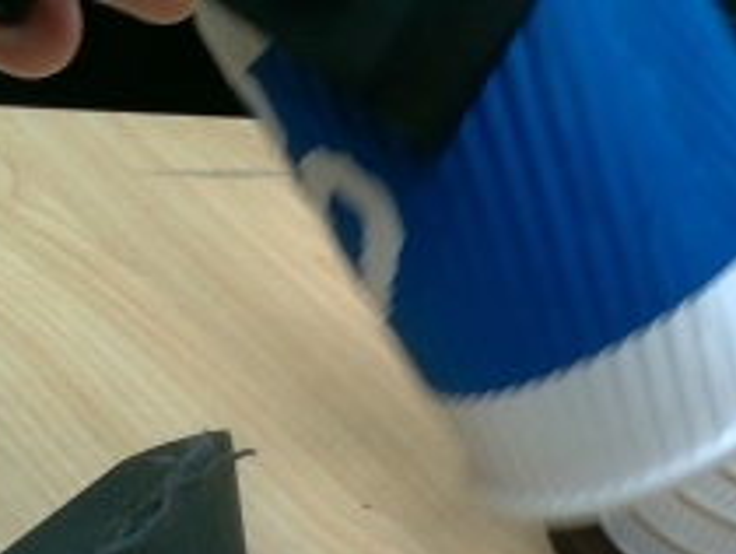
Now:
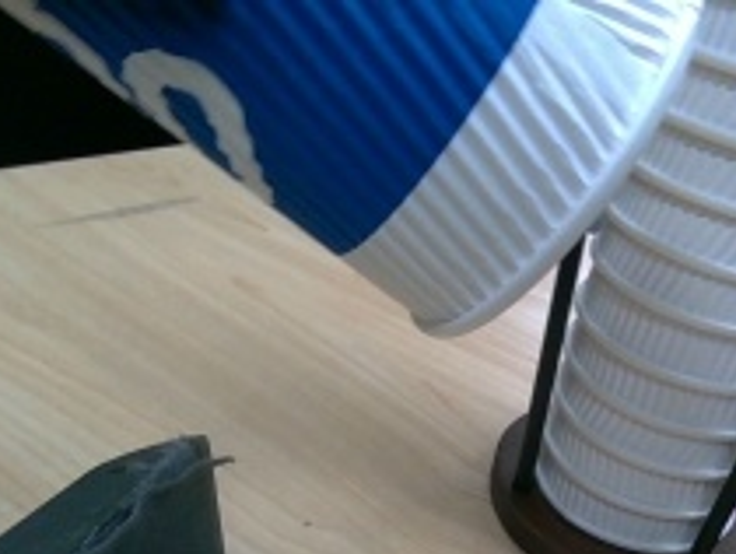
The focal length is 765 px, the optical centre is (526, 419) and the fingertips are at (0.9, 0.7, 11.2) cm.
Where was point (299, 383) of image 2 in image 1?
[369, 368]
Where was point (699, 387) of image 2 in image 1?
out of view
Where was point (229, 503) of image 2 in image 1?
[291, 476]
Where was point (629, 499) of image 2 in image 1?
[684, 539]
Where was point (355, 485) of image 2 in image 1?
[415, 477]
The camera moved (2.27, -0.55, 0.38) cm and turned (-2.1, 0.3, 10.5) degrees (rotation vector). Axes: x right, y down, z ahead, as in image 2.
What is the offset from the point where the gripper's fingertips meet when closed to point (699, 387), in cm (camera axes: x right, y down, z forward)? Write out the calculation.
Same point in image 1: out of view, so can't triangulate
Depth by eye ≈ 21.8 cm
Right of the camera = (x - centre x) * depth / focal length = (699 - 526) * 21.8 / 765 = 4.9 cm
Down from the camera = (y - centre y) * depth / focal length = (387 - 419) * 21.8 / 765 = -0.9 cm
From the fingertips = (right, down, depth) - fingertips = (4.9, -0.9, 21.8) - (0.9, 0.7, 11.2) = (4.0, -1.6, 10.6) cm
Between the fingers? no
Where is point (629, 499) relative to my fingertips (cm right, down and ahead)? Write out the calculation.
Same point in image 1: (684, 539)
Lens distortion: small
Corrected for the turn = (684, 539) rotated by (2.1, -0.3, -10.5) degrees = (696, 480)
Disparity in x = 696 - 629 = 67 px
Pixels from centre = 696 - 526 = 170 px
Depth = (focal length * move right - pixels from centre * move ahead) / disparity = (765 * 2.27 - 170 * 0.38) / 67 = (1736.55 - 64.6) / 67 = 1671.95 / 67 = 25.0 cm
Right of the camera = (x - centre x) * depth / focal length = (629 - 526) * 25.0 / 765 = 3.4 cm
Down from the camera = (y - centre y) * depth / focal length = (499 - 419) * 25.0 / 765 = 2.6 cm
From the fingertips = (right, down, depth) - fingertips = (3.4, 2.6, 25.0) - (0.9, 0.7, 11.2) = (2.5, 1.9, 13.8) cm
Between the fingers? no
